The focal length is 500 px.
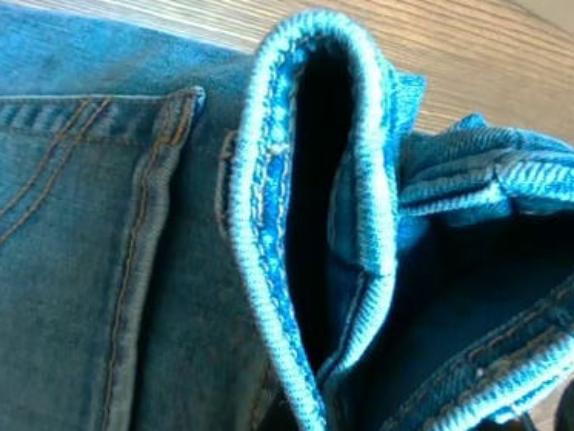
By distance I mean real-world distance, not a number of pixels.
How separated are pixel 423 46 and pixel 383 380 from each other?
40.6 centimetres

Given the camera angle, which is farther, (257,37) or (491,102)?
(491,102)

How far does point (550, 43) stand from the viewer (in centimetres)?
53.7

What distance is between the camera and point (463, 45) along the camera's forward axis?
46.0 cm

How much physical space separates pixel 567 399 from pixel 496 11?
396 mm

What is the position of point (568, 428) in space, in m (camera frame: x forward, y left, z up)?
(0.217, -0.131, -0.100)

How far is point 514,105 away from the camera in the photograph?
19.87 inches

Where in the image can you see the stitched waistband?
(322,185)

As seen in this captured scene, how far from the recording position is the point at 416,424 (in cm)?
6.5

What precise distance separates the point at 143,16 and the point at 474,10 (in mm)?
317

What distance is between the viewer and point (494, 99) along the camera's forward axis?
0.48m

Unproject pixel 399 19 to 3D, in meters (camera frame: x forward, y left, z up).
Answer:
(0.416, -0.095, 0.164)

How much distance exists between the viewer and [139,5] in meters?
0.31

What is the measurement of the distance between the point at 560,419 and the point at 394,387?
20.1 cm

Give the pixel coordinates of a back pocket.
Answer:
(14, 263)

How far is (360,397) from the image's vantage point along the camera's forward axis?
8.0 cm

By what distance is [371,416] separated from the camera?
76 millimetres
